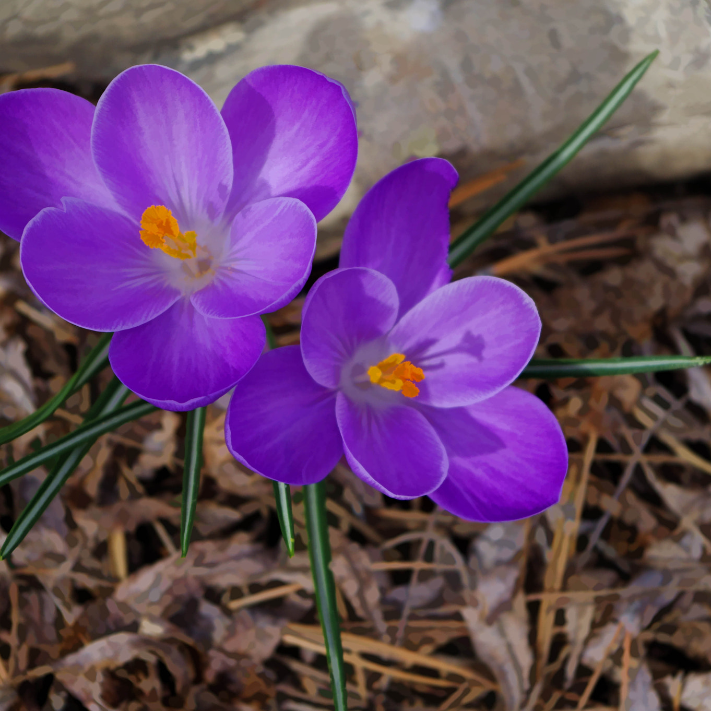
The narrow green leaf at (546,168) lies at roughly 146 millimetres from the camera.
